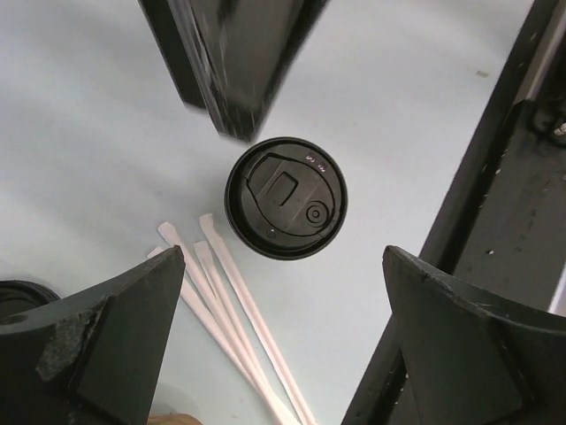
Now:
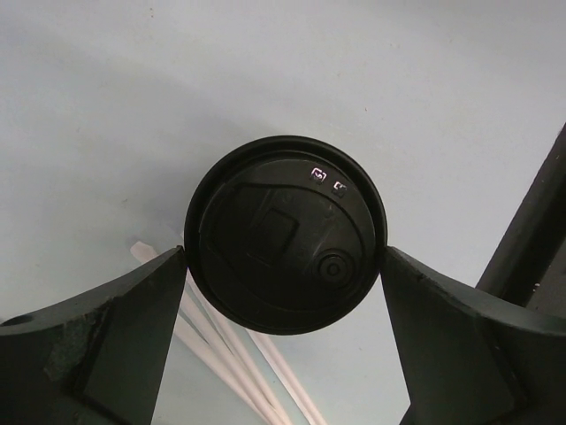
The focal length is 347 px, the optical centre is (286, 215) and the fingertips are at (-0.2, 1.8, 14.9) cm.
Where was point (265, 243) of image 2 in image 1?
[276, 192]
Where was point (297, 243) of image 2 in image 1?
[296, 194]
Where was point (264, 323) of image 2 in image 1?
[273, 245]
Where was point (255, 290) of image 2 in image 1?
[268, 222]
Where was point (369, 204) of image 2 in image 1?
[338, 177]
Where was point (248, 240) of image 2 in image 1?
[266, 190]
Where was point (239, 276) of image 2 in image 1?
[259, 211]
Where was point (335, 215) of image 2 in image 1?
[319, 181]
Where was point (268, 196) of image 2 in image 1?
[282, 164]
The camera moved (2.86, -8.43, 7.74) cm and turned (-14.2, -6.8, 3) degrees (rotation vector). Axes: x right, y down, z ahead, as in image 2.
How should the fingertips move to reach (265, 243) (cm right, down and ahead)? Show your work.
In image 1: (276, 192)
Lens distortion: small
Without the rotation = (276, 192) rotated by (14.2, 6.8, -3) degrees = (314, 101)
Disparity in y = 101 - 243 = -142 px
Pixels from centre = 101 - 215 = -114 px
Depth = (focal length * move down - pixels from centre * move ahead) / disparity = (347 * (-8.43) - (-114) * 7.74) / (-142) = (-2925.21 - (-882.36)) / (-142) = -2042.85 / (-142) = 14.4 cm
Right of the camera = (x - centre x) * depth / focal length = (265 - 286) * 14.4 / 347 = -0.9 cm
Down from the camera = (y - centre y) * depth / focal length = (243 - 215) * 14.4 / 347 = 1.2 cm
From the fingertips = (right, down, depth) - fingertips = (-0.9, 1.2, 14.4) - (-0.2, 1.8, 14.9) = (-0.7, -0.6, -0.5) cm
If I closed now, would that point be between the fingertips? yes
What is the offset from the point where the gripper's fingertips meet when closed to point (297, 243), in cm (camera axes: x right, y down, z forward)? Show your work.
In image 1: (296, 194)
Lens distortion: small
Without the rotation = (296, 194) rotated by (14.2, 6.8, -3) degrees = (336, 102)
Disparity in y = 102 - 243 = -141 px
Pixels from centre = 102 - 215 = -113 px
Depth = (focal length * move down - pixels from centre * move ahead) / disparity = (347 * (-8.43) - (-113) * 7.74) / (-141) = (-2925.21 - (-874.62)) / (-141) = -2050.59 / (-141) = 14.5 cm
Right of the camera = (x - centre x) * depth / focal length = (297 - 286) * 14.5 / 347 = 0.5 cm
Down from the camera = (y - centre y) * depth / focal length = (243 - 215) * 14.5 / 347 = 1.2 cm
From the fingertips = (right, down, depth) - fingertips = (0.5, 1.2, 14.5) - (-0.2, 1.8, 14.9) = (0.7, -0.6, -0.4) cm
If I closed now, would that point be between the fingertips? yes
